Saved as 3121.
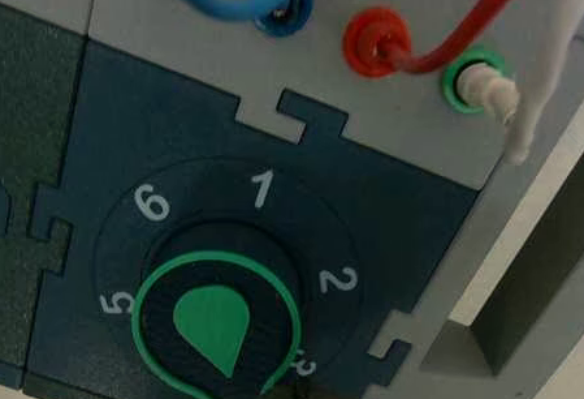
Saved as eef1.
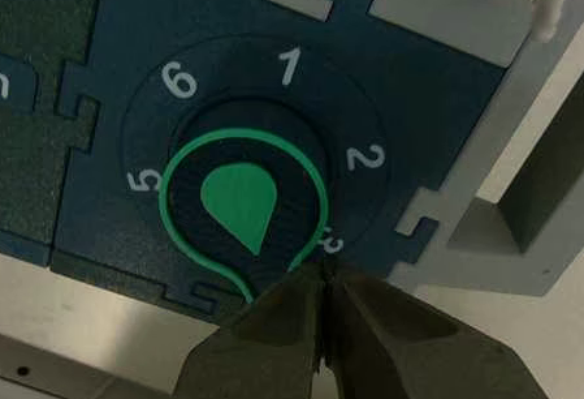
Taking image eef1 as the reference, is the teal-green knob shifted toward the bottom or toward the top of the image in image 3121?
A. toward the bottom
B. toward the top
A
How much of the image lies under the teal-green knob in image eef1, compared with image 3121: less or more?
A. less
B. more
B
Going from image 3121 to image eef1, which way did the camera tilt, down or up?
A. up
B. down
B
